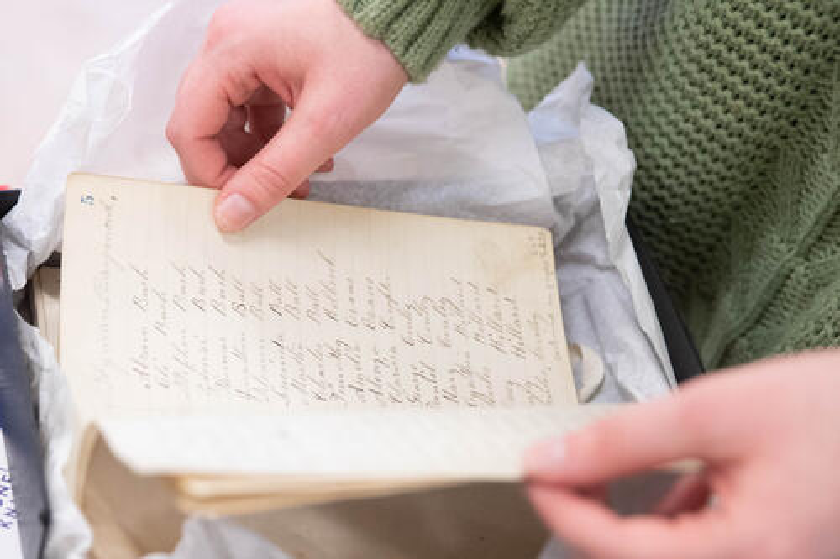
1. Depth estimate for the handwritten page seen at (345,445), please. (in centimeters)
41.2 cm
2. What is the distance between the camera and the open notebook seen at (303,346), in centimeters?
57.3 cm
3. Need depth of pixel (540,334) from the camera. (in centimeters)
62.7 cm
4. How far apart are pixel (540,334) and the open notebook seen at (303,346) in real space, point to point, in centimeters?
12.1 cm
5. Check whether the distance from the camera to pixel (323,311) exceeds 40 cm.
yep
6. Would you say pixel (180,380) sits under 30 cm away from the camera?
nope
